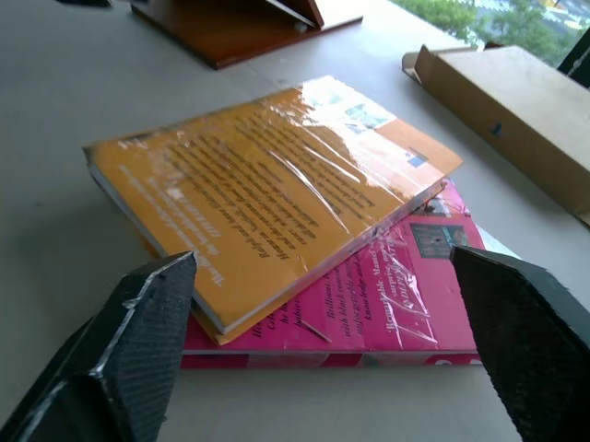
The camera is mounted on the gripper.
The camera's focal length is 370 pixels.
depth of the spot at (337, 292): 197 mm.
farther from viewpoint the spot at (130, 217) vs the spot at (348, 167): The spot at (348, 167).
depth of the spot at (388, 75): 452 mm.
